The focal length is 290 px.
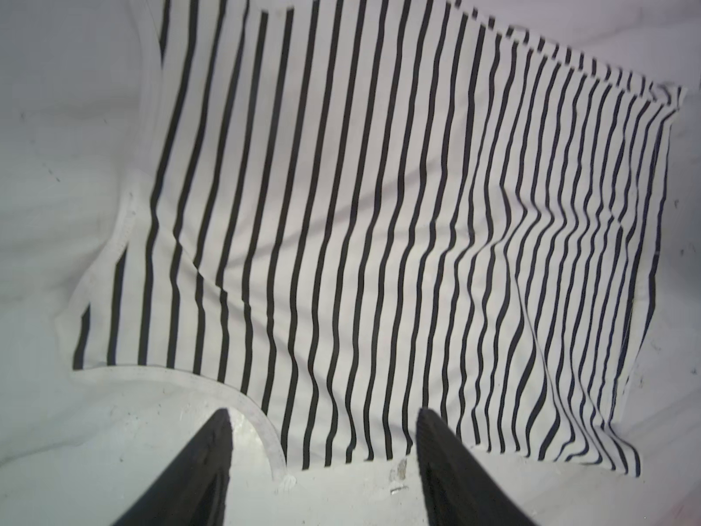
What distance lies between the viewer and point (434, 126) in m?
0.263

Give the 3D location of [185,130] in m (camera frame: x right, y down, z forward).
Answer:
(-0.116, -0.087, 0.197)

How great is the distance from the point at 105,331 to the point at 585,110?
1.532ft

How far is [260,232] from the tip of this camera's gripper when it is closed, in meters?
0.155

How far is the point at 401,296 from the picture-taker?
0.856 feet

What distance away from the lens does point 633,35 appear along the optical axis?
0.337 m

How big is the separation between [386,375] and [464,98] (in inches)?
9.42

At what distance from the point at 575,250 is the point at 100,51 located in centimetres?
43.8

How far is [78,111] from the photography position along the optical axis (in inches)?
6.92

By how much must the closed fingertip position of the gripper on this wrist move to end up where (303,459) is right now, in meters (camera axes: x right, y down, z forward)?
(-0.030, 0.098, 0.144)

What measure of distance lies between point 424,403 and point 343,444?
80 millimetres

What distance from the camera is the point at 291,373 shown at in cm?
23.2

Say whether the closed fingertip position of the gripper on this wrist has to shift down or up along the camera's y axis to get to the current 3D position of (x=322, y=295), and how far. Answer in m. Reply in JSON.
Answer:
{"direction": "up", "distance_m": 0.026}

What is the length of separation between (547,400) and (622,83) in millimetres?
324

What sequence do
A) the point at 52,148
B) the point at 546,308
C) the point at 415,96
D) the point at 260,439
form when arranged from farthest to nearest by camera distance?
the point at 546,308 > the point at 415,96 > the point at 260,439 > the point at 52,148

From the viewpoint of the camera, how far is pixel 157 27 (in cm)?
18.8

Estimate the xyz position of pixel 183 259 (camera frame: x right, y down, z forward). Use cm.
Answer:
(-11.9, -0.2, 20.1)

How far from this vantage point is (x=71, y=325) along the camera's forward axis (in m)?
0.180

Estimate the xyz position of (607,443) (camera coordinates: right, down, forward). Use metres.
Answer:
(0.287, 0.190, 0.359)

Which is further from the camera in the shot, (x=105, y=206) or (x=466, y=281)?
(x=466, y=281)

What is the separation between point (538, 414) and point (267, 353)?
285 mm

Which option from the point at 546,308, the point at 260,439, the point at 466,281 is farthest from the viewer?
the point at 546,308

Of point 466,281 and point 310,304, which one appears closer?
point 310,304

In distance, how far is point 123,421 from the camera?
7.62 inches

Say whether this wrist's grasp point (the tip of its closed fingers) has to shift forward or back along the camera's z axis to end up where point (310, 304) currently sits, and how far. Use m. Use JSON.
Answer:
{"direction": "forward", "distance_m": 0.140}

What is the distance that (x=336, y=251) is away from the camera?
239 mm
